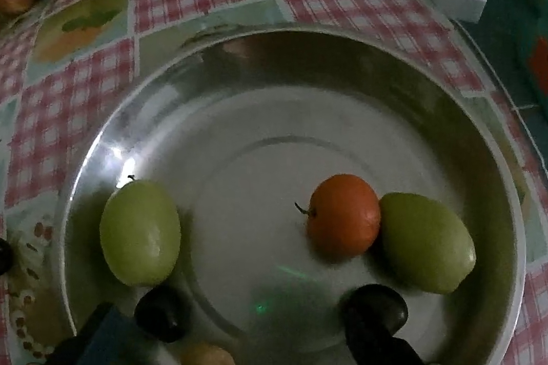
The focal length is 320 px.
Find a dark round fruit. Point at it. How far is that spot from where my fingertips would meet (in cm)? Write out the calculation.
Where the fingertips would meet: at (233, 308), depth ≈ 12.9 cm
Dark round fruit: at (162, 314), depth ≈ 13.9 cm
Forward = object depth - fingertip depth = 13.9 - 12.9 = 1.0 cm
Right of the fingertips ≈ -3.3 cm
Down from the fingertips ≈ 0.6 cm
Straight-line distance = √(forward² + right² + down²) = √(1.0² + (-3.3)² + 0.6²) = 3.5 cm
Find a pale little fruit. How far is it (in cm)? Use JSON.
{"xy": [427, 245], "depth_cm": 11.2}
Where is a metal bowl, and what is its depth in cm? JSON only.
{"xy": [251, 118], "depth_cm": 17.6}
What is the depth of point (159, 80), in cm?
16.2
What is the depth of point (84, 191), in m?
0.155
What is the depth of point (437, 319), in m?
0.127
